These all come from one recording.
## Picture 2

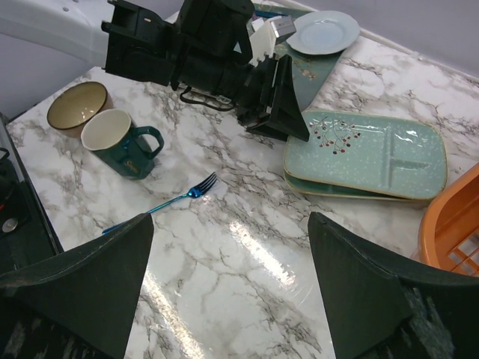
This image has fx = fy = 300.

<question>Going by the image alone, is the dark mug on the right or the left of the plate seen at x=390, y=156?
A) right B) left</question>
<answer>B</answer>
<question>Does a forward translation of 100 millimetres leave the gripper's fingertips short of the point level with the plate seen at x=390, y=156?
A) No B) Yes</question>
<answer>B</answer>
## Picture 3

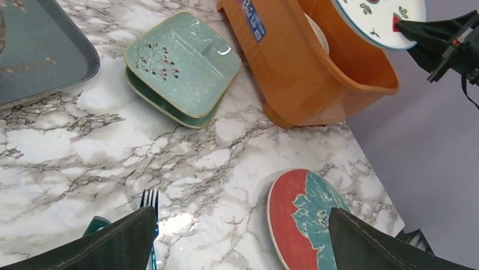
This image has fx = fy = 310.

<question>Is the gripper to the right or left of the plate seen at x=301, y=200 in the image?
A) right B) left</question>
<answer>B</answer>
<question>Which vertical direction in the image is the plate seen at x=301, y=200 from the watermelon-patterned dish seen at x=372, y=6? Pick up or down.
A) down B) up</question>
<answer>A</answer>
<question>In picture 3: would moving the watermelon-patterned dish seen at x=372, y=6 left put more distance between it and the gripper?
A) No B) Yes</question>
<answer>A</answer>
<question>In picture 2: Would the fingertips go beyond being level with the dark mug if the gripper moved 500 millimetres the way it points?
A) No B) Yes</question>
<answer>B</answer>
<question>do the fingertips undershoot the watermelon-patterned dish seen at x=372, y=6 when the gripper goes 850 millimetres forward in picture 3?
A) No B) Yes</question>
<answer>A</answer>
